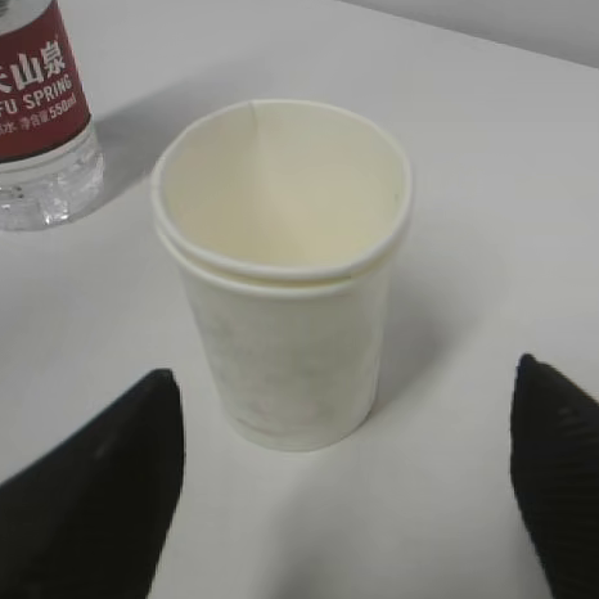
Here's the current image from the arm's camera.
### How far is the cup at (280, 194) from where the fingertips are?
9.8 centimeters.

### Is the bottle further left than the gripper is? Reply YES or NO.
YES.

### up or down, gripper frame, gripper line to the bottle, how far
Up 1.1 centimeters.

